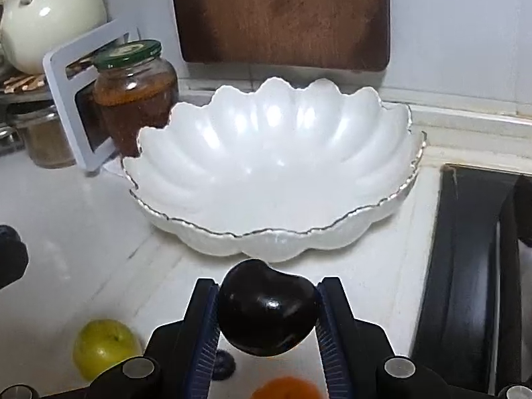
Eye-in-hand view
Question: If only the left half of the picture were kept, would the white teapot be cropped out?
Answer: no

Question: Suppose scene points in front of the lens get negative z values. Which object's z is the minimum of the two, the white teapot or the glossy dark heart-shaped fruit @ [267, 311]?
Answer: the white teapot

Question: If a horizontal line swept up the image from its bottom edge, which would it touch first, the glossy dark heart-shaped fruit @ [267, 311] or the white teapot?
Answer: the glossy dark heart-shaped fruit

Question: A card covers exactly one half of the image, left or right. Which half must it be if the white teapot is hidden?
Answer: left

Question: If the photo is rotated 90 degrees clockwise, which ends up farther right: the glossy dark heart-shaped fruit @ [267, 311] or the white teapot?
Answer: the white teapot

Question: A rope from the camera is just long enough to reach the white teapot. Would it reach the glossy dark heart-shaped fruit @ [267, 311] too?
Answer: yes

